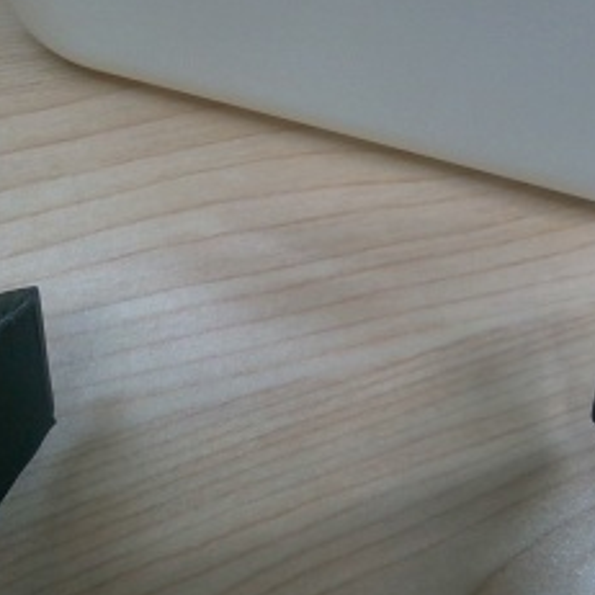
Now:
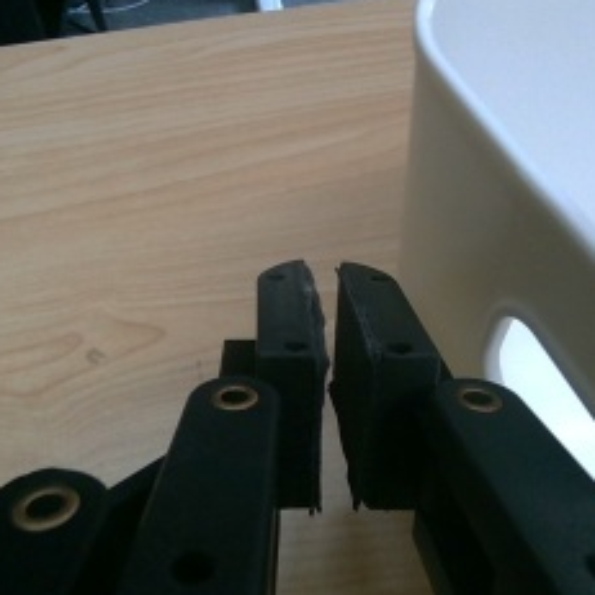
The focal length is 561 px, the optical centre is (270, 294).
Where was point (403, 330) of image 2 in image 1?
on the gripper
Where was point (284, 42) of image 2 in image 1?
out of view
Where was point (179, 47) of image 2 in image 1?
out of view
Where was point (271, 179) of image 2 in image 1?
out of view
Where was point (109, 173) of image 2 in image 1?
out of view
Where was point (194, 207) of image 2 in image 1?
out of view
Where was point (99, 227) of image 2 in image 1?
out of view
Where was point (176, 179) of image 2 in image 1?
out of view
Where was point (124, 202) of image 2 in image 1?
out of view
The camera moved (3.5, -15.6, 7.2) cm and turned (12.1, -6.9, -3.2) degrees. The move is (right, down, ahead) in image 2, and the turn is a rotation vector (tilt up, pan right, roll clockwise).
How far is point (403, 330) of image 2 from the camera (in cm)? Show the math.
In image 1: it moves with the camera, so can't triangulate
Estimated depth ≈ 8.2 cm
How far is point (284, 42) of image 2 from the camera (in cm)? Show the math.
In image 1: out of view, so can't triangulate
Estimated depth ≈ 27.4 cm
